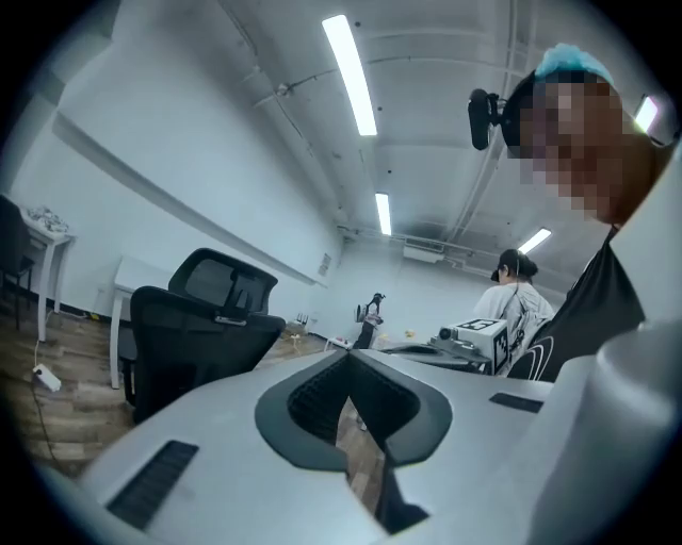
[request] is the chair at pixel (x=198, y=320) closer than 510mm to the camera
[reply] yes
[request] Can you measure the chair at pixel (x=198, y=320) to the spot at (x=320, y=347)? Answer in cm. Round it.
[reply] 343cm
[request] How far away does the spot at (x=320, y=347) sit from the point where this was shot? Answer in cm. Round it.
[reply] 337cm
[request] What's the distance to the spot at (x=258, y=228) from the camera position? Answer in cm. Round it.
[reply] 212cm
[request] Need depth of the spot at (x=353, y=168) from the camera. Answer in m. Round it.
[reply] 2.47m
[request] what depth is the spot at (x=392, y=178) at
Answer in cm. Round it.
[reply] 248cm
